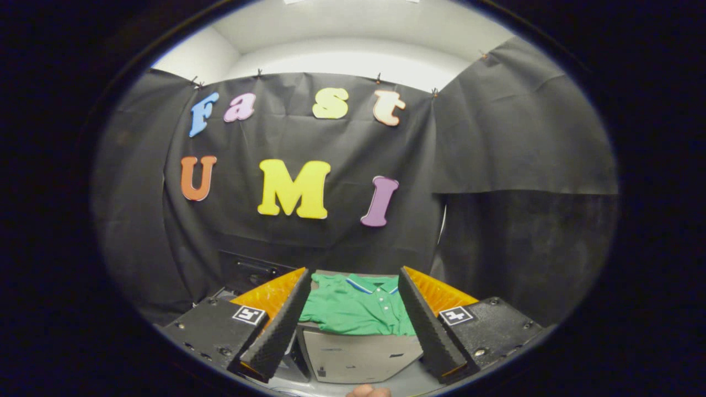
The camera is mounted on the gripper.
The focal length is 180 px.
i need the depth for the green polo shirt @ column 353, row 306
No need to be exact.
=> Estimated at 14 inches.
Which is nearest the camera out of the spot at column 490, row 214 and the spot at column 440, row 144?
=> Looks like the spot at column 490, row 214.
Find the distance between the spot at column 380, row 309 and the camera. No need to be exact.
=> Somewhere near 13 inches.
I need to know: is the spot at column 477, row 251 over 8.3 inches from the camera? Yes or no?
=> yes
